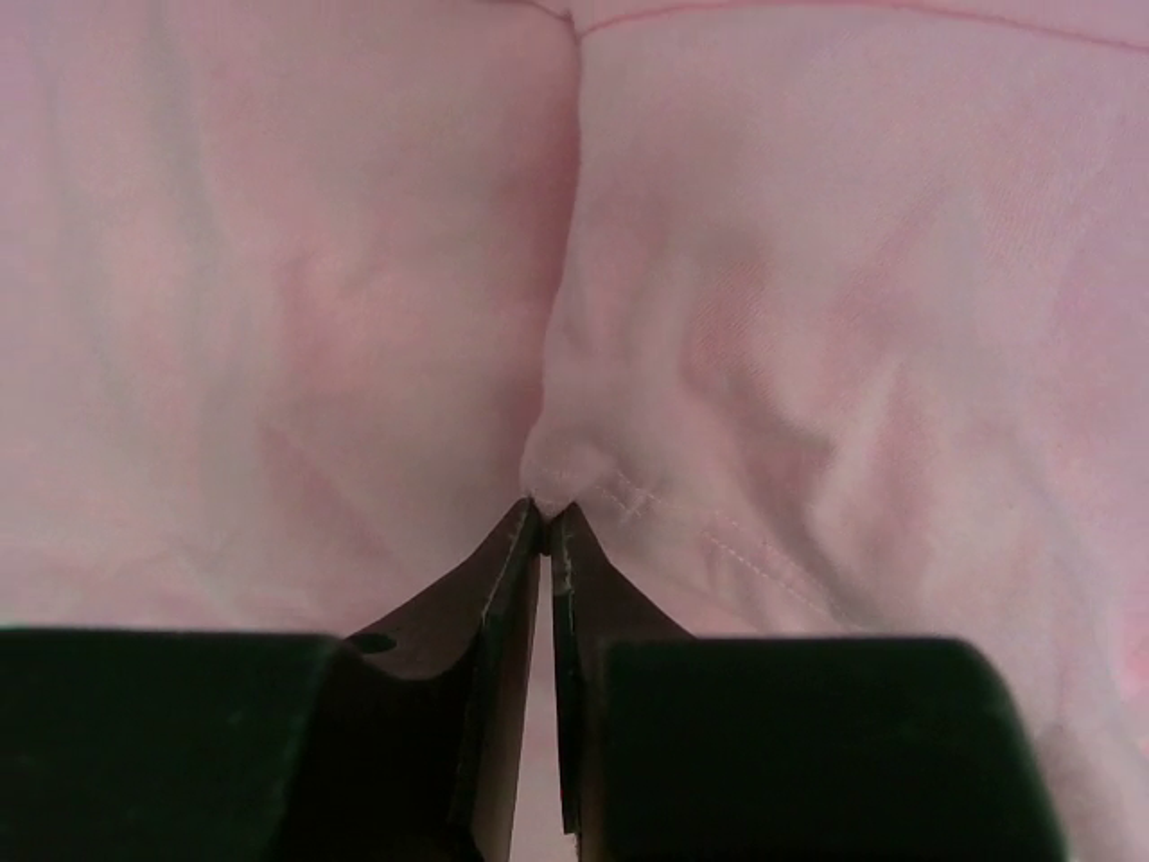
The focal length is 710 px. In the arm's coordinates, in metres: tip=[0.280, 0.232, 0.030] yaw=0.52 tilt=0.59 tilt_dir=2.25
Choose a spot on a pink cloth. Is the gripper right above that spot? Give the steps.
Pink cloth: pixel (832, 241)
Going straight down, the gripper lands at: (545, 519)
Offset right in the picture ≈ 0.055 m
Offset up in the picture ≈ 0.057 m
Picture right, in the arm's axes = (cos(yaw), sin(yaw)) = (cos(0.52), sin(0.52)) = (0.868, 0.497)
Picture up, in the arm's axes = (-sin(yaw), cos(yaw)) = (-0.497, 0.868)
Move = offset right * picture right + offset up * picture up = 0.055 * (0.868, 0.497) + 0.057 * (-0.497, 0.868) = (0.019, 0.077) m
Target = tip + move = (0.280, 0.232) + (0.019, 0.077) = (0.299, 0.309) m
Distance to move = sqrt(0.019^2 + 0.077^2) = 0.079 m
Lined up (within 0.02 m)? 0.079 >= 0.02, so no
